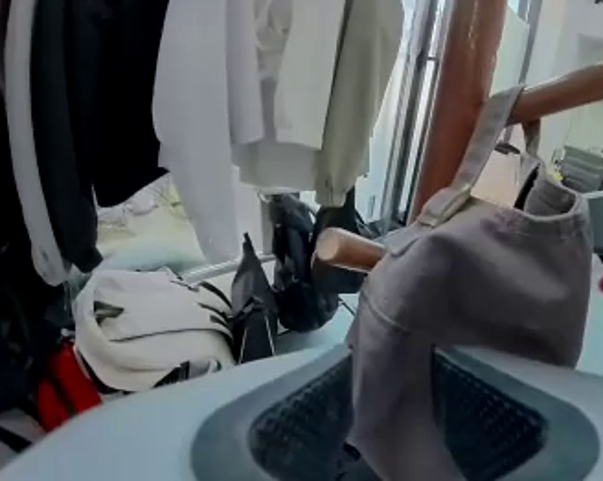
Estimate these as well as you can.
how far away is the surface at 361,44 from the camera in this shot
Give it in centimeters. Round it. Looks like 42cm.
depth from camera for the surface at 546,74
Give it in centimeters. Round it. About 162cm from the camera.
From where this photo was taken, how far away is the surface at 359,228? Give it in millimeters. Approximately 792mm.
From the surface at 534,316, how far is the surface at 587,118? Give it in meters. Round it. It comes to 4.73m.
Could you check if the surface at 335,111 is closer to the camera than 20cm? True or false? False.
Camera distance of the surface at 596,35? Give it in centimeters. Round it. Maybe 150cm.
